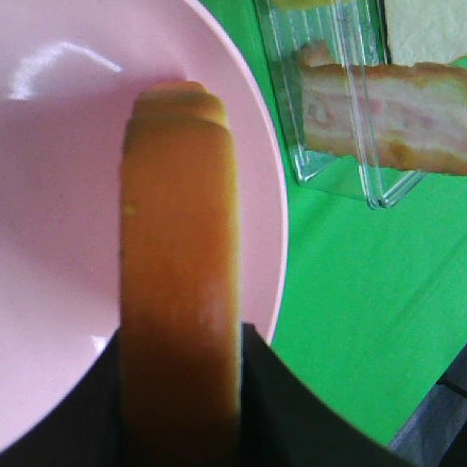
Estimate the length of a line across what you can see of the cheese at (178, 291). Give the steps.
Physical size ≈ 1.7 cm
Endpoints: (120, 291), (238, 291)
Size in the image = 238 − 120 = 118 px
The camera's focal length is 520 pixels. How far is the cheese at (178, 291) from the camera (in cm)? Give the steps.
Depth = focal length × physical size / size in the image = 520 × 1.7 / 118 = 7.5 cm
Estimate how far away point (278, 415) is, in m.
0.080
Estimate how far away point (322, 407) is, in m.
0.083
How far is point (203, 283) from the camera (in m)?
0.072
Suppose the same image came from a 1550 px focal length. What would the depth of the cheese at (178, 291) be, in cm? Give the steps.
Depth = focal length × physical size / size in the image = 1550 × 1.7 / 118 = 22.3 cm
